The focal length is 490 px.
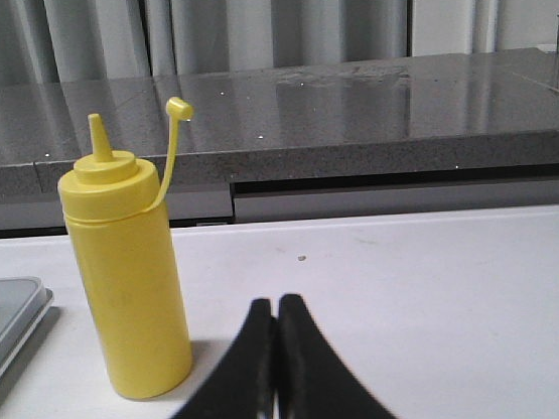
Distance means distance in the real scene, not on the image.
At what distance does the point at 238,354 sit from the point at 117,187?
23.2 cm

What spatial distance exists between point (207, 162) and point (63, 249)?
20.0 cm

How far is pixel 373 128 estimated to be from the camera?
616 millimetres

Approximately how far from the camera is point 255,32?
113.5 centimetres

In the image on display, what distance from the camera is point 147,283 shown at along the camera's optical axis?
326 millimetres

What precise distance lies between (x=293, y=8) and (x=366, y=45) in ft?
0.617

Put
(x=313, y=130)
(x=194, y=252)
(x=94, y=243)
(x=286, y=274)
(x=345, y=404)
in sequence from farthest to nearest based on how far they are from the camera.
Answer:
(x=313, y=130), (x=194, y=252), (x=286, y=274), (x=94, y=243), (x=345, y=404)

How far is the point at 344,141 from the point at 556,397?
330mm

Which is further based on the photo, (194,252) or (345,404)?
(194,252)

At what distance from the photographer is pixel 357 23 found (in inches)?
44.24

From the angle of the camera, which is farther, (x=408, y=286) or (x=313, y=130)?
(x=313, y=130)

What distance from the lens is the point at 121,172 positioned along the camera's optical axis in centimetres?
30.6

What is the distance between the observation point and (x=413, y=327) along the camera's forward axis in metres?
0.413

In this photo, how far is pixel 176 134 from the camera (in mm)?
267

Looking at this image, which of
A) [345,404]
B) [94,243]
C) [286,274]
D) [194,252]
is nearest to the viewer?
[345,404]

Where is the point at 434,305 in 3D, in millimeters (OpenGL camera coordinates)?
(135, -84, -437)

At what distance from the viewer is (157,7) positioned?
3.568 feet

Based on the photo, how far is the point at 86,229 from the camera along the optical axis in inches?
11.91

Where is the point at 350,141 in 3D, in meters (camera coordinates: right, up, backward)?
(0.081, 0.079, -0.572)

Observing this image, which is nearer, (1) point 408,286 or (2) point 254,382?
(2) point 254,382

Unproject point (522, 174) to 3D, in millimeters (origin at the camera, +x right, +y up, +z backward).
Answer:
(291, 42, -602)

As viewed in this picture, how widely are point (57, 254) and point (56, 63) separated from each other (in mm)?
734

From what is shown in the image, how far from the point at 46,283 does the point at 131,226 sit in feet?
0.906
